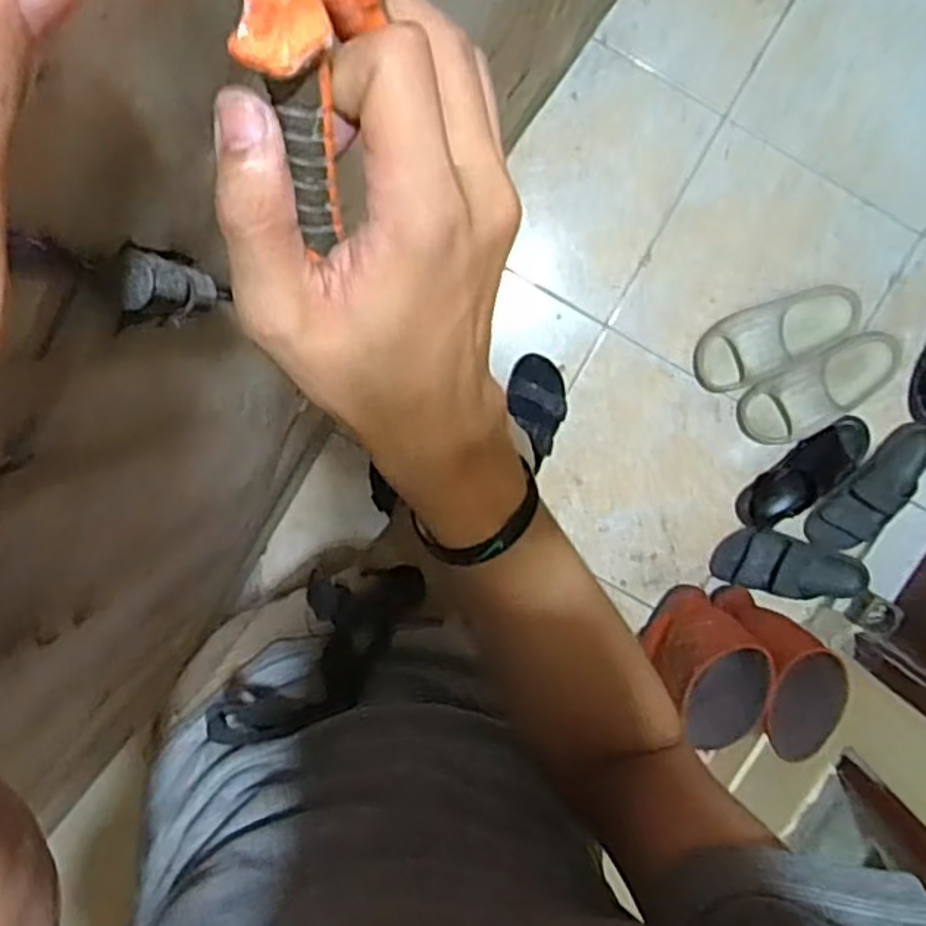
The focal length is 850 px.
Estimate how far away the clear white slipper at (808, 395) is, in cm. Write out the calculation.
Edge pixels: (739, 429), (901, 345)
Real span across the view ≈ 32.1 cm
Span in the image = √((901 − 739)² + (429 − 345)²) = 182 px
Depth = focal length × real span / span in the image = 850 × 32.1 / 182 = 149.9 cm
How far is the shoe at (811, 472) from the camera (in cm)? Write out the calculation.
Edge pixels: (743, 524), (866, 424)
Real span across the view ≈ 28.7 cm
Span in the image = √((866 − 743)² + (524 − 424)²) = 159 px
Depth = focal length × real span / span in the image = 850 × 28.7 / 159 = 153.4 cm
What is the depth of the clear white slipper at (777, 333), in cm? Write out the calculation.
Edge pixels: (693, 373), (857, 295)
Real span across the view ≈ 31.8 cm
Span in the image = √((857 − 693)² + (373 − 295)²) = 182 px
Depth = focal length × real span / span in the image = 850 × 31.8 / 182 = 148.5 cm
